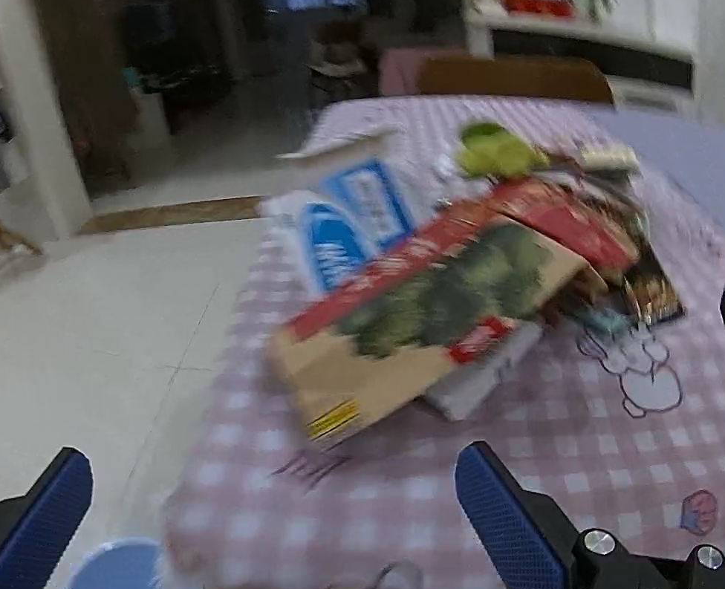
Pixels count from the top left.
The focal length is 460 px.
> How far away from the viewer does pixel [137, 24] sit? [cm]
336.4 cm.
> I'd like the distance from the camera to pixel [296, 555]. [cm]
16.6 cm.
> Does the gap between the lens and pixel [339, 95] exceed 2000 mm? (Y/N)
Y.
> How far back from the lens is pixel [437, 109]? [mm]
746 mm.
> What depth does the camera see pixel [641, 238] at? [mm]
306 mm.
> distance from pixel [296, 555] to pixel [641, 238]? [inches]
12.5 in.
